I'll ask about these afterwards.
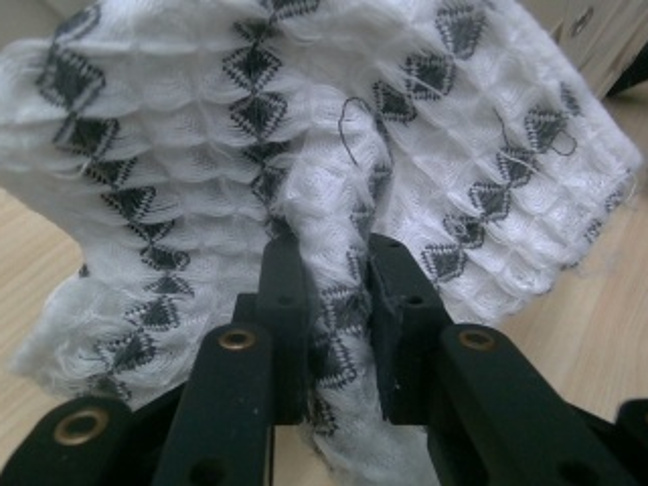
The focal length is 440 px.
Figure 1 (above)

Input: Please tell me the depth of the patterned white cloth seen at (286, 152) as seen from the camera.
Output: 10 cm
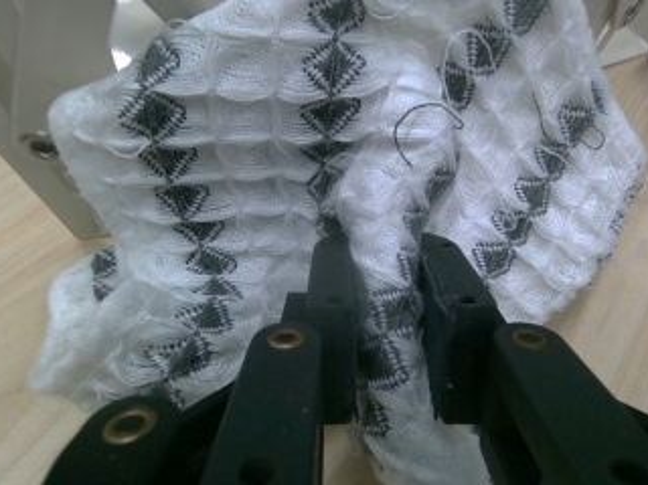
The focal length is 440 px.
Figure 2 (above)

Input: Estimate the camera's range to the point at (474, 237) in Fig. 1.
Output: 13 cm
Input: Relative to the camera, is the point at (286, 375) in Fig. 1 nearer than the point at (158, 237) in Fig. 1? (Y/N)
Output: Y
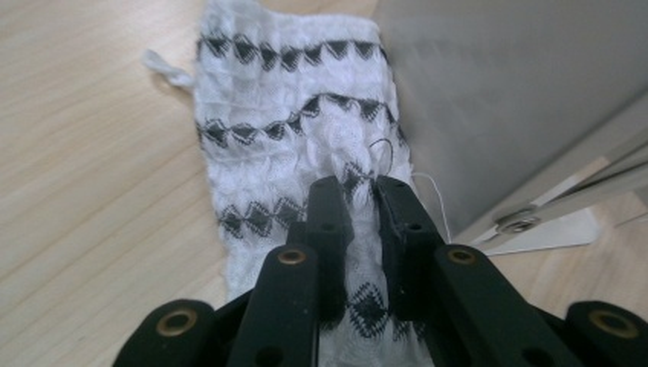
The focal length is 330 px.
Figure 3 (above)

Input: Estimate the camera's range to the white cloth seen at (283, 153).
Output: 13 cm
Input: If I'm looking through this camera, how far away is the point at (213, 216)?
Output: 12 cm
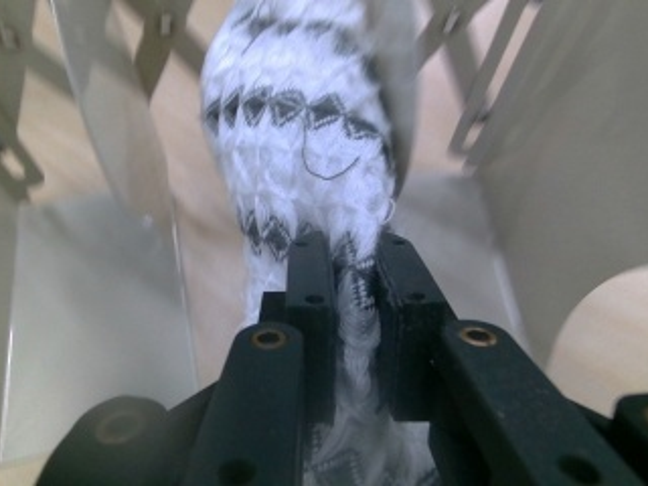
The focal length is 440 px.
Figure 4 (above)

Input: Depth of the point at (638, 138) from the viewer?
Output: 16 cm
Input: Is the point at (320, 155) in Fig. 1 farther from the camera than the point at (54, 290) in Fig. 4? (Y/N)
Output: N
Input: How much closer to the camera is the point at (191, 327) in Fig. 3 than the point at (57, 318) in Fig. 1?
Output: 4 cm
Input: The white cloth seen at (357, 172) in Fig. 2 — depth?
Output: 10 cm
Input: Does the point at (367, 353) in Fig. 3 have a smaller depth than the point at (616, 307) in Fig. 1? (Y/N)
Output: Y
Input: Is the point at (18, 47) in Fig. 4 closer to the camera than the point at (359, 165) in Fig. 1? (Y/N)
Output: N
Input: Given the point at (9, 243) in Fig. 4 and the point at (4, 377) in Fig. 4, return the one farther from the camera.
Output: the point at (9, 243) in Fig. 4
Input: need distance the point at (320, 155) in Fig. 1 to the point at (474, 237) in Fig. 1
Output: 6 cm
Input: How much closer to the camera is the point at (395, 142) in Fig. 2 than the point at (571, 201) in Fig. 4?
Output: 10 cm
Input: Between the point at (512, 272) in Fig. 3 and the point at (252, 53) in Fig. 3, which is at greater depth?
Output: the point at (252, 53) in Fig. 3
